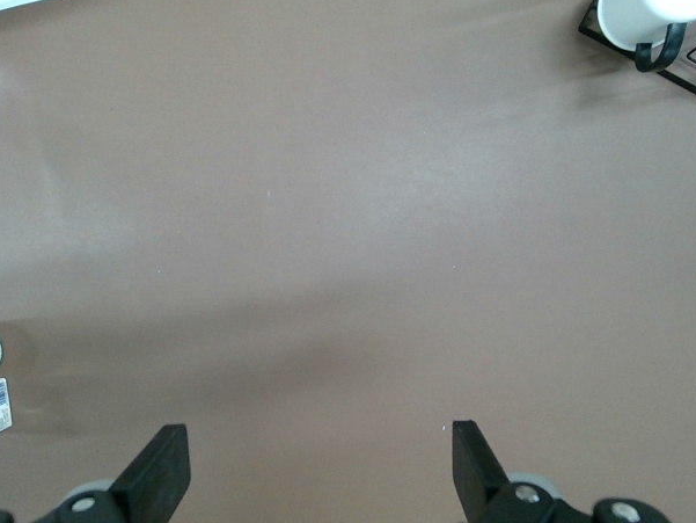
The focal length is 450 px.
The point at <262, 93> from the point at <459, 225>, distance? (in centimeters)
31.3 centimeters
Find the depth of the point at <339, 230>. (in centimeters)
60.2 centimeters
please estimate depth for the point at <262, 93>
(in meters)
0.592 meters
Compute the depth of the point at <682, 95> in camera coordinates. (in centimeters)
56.1 centimeters
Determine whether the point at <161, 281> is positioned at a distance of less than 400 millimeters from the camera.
no
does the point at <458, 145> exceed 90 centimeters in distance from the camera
no
